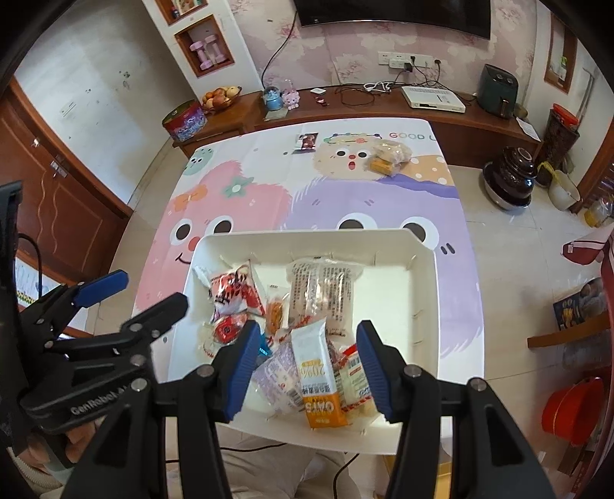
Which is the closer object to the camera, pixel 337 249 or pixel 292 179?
pixel 337 249

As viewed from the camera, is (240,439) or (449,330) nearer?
(449,330)

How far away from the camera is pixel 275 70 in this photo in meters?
1.089

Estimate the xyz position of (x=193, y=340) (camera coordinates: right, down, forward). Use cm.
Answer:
(-16.2, 10.8, 29.3)

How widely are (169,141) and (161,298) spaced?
252.5 centimetres

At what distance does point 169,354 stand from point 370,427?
0.349 meters

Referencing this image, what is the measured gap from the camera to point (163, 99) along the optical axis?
176.1 cm

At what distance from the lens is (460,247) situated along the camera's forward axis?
1.018ft

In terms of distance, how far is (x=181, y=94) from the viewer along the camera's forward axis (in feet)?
6.447

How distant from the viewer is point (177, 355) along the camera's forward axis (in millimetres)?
260

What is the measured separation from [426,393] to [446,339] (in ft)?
0.835

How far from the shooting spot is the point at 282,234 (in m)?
0.295

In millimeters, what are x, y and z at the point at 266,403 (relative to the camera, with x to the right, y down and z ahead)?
(-57, 194, 281)

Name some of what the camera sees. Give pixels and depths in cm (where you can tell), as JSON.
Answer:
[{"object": "red bucket", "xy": [572, 411]}, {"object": "large clear packet", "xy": [322, 296]}, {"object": "red-and-white packet", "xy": [236, 294], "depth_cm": 29.9}, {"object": "white tray", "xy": [307, 235], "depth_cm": 28.9}, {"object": "dark red packet", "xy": [308, 141], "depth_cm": 46.9}]

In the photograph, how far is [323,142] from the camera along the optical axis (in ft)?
1.552

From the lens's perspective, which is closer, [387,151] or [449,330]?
[449,330]

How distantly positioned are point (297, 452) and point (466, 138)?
5.081 ft

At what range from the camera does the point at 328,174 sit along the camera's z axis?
0.427 m
